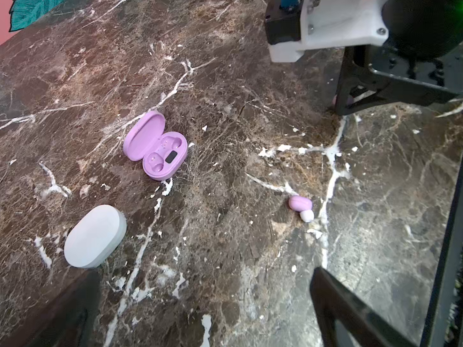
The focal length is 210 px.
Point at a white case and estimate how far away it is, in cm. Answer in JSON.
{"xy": [94, 236], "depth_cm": 20.7}
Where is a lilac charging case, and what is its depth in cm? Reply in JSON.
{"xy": [156, 147], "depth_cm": 25.3}
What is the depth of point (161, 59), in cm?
34.8
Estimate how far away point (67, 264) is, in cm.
22.3
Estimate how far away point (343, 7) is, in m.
0.17
